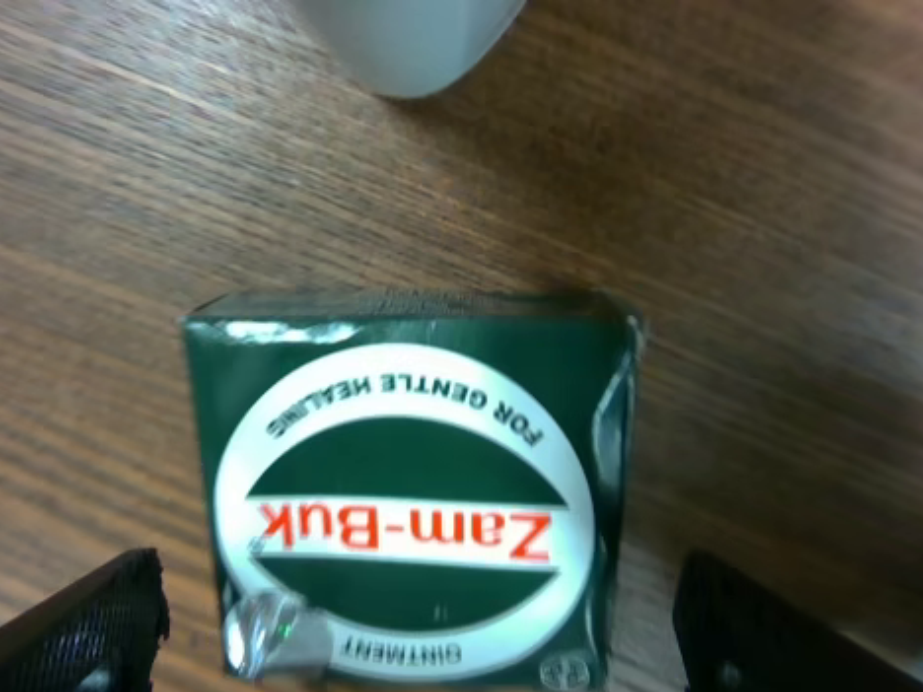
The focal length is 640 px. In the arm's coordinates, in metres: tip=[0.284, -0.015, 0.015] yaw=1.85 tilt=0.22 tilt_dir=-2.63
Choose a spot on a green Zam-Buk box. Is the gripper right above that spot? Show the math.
Green Zam-Buk box: pixel (415, 415)
Going straight down, the gripper lands at: (417, 582)
Gap right in the picture ~ -0.001 m
Gap up in the picture ~ 0.026 m
Picture right, in the arm's axes = (cos(yaw), sin(yaw)) = (cos(1.85), sin(1.85)) = (-0.276, 0.961)
Picture up, in the arm's axes = (-sin(yaw), cos(yaw)) = (-0.961, -0.276)
Move = gap right * picture right + gap up * picture up = -0.001 * (-0.276, 0.961) + 0.026 * (-0.961, -0.276) = (-0.025, -0.008) m
Goal = tip + move = (0.284, -0.015) + (-0.025, -0.008) = (0.259, -0.023) m
Distance to move = sqrt((-0.025)**2 + (-0.008)**2) = 0.026 m
Lined up (within 0.02 m)? 0.026 >= 0.02, so no
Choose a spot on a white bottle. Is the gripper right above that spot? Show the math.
White bottle: pixel (407, 42)
Going straight down, the gripper lands at: (417, 582)
Gap right in the picture ~ -0.004 m
Gap up in the picture ~ 0.080 m
Picture right, in the arm's axes = (cos(yaw), sin(yaw)) = (cos(1.85), sin(1.85)) = (-0.276, 0.961)
Picture up, in the arm's axes = (-sin(yaw), cos(yaw)) = (-0.961, -0.276)
Move = gap right * picture right + gap up * picture up = -0.004 * (-0.276, 0.961) + 0.080 * (-0.961, -0.276) = (-0.076, -0.026) m
Goal = tip + move = (0.284, -0.015) + (-0.076, -0.026) = (0.208, -0.041) m
Distance to move = sqrt((-0.076)**2 + (-0.026)**2) = 0.080 m
Lined up (within 0.02 m)? 0.080 >= 0.02, so no
